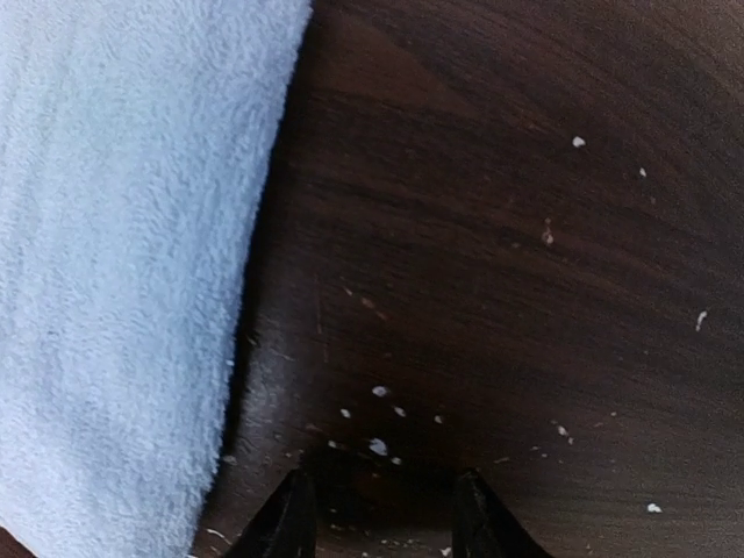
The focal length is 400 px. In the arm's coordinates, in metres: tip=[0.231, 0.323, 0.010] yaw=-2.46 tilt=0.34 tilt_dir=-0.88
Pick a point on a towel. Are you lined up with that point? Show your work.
Towel: at (143, 105)
Where the gripper would land: (384, 484)
Offset right in the picture: about -0.052 m
Offset up in the picture: about 0.096 m
Picture right, in the arm's axes = (cos(yaw), sin(yaw)) = (cos(-2.46), sin(-2.46)) = (-0.777, -0.630)
Picture up, in the arm's axes = (-sin(yaw), cos(yaw)) = (0.630, -0.777)
Move = offset right * picture right + offset up * picture up = -0.052 * (-0.777, -0.630) + 0.096 * (0.630, -0.777) = (0.101, -0.042) m
Target = tip + move = (0.231, 0.323) + (0.101, -0.042) = (0.332, 0.281) m
Length of the move = sqrt(0.101^2 + (-0.042)^2) = 0.109 m
Lined up (within 0.02 m)? 0.109 >= 0.02, so no
